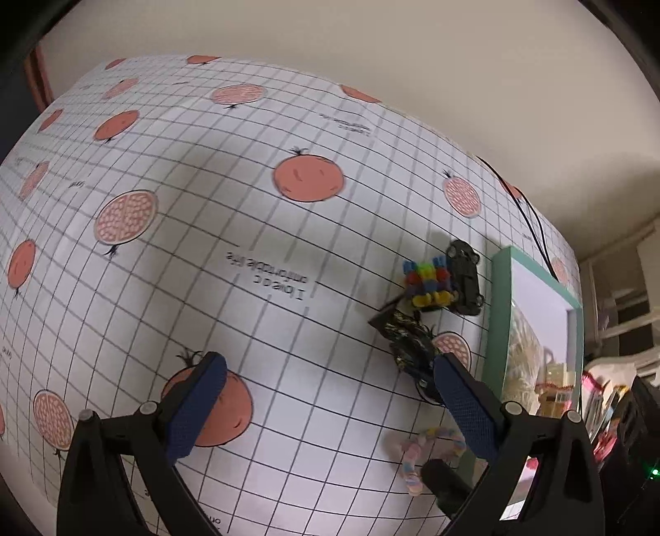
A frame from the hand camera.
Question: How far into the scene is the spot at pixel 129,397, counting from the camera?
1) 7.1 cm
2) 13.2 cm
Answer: 2) 13.2 cm

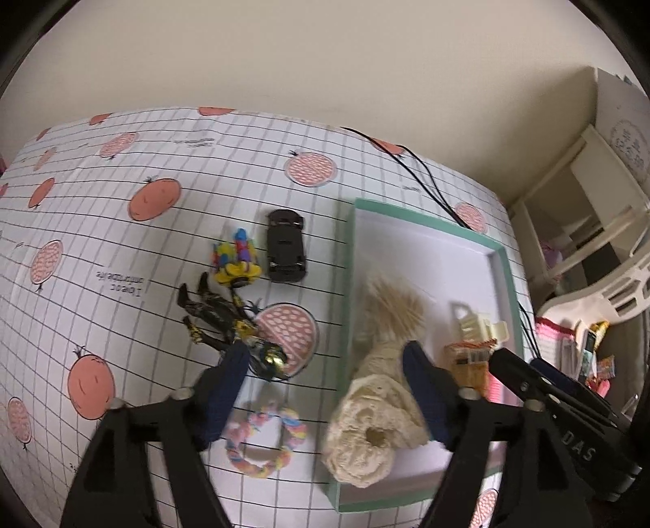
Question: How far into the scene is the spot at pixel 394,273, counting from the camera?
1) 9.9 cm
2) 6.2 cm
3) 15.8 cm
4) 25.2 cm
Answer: 4) 25.2 cm

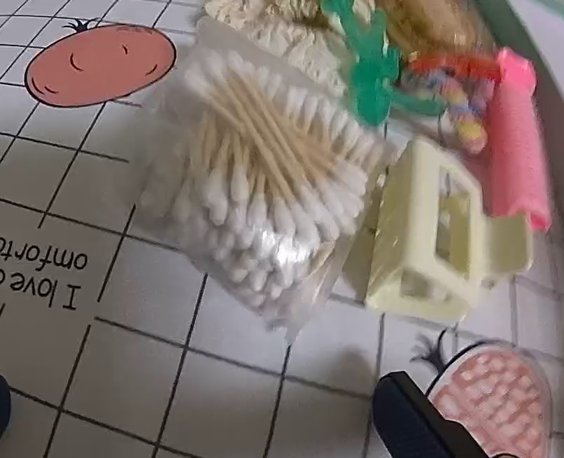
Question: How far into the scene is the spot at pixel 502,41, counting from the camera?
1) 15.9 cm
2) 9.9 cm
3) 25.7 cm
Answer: 3) 25.7 cm

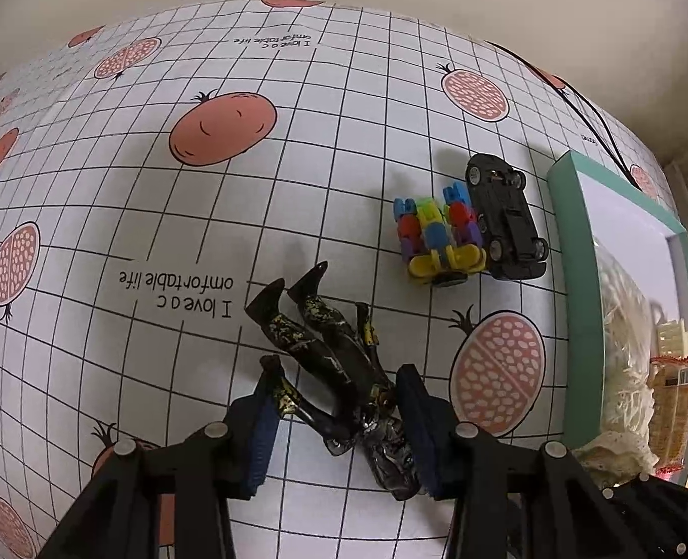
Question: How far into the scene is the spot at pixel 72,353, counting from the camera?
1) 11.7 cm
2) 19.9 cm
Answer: 1) 11.7 cm

